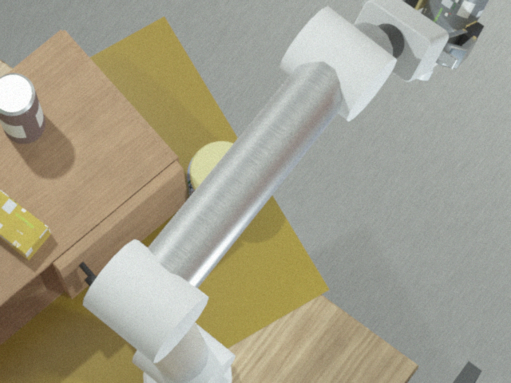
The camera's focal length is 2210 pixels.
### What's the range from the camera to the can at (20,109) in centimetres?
260 cm

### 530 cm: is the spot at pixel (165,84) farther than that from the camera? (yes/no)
no

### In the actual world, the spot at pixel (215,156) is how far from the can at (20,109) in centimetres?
31 cm

